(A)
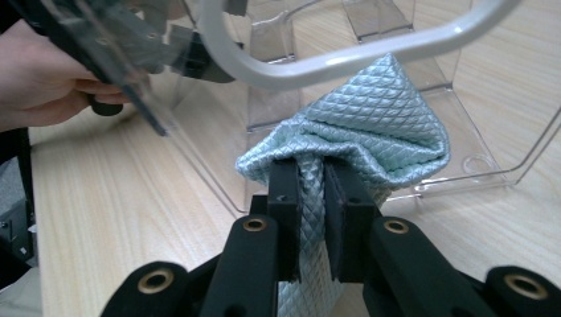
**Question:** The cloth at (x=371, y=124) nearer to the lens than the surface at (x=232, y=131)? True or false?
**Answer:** True

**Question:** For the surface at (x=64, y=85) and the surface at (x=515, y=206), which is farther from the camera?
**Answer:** surface at (x=64, y=85)

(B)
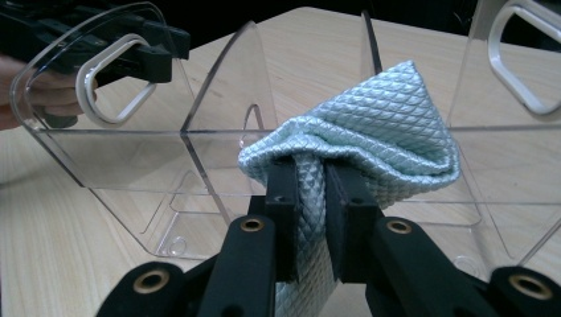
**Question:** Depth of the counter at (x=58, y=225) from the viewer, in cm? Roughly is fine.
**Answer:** 26

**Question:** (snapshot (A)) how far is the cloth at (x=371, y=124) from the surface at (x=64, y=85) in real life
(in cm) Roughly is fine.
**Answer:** 20

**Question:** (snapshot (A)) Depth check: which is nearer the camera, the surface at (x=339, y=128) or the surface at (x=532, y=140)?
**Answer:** surface at (x=339, y=128)

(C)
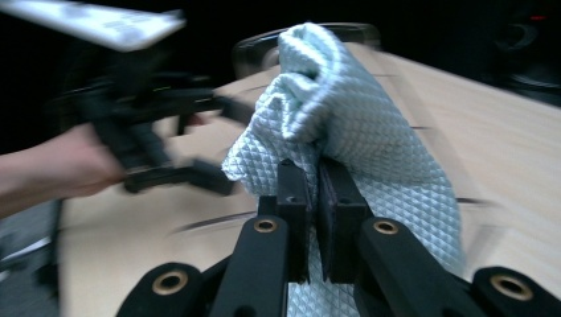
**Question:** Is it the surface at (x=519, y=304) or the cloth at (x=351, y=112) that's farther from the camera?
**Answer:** cloth at (x=351, y=112)

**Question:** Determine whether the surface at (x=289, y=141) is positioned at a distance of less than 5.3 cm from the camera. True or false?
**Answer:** False

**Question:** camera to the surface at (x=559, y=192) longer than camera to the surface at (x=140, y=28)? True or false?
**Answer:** True

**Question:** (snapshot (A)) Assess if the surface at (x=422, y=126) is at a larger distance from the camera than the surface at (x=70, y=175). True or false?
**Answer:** False

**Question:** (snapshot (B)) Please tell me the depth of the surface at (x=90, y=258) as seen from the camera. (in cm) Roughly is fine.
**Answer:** 23

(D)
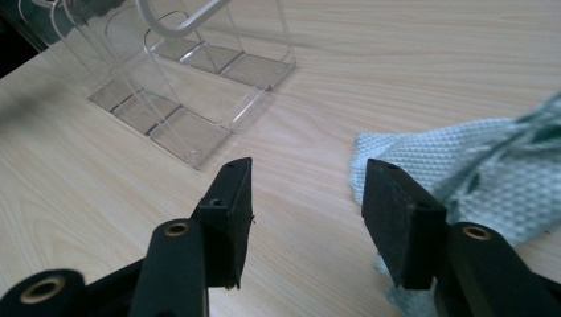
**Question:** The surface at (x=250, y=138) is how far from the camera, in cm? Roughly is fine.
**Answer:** 24

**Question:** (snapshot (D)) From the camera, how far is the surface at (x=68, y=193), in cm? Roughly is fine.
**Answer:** 26

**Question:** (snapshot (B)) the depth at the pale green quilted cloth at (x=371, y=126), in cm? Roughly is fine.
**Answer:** 10

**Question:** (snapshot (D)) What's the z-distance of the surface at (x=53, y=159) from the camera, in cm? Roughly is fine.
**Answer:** 30

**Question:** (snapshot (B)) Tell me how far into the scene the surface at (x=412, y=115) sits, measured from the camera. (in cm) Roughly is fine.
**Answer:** 9

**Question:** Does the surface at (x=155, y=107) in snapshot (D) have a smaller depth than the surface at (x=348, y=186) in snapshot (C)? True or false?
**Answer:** False

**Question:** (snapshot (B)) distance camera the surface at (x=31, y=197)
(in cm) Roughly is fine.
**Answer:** 29

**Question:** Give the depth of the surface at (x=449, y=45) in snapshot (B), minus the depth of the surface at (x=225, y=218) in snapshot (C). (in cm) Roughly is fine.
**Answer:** 11

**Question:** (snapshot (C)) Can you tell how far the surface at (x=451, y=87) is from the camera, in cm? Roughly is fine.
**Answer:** 46

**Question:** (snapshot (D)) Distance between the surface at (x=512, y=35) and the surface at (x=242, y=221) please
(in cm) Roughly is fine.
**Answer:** 28

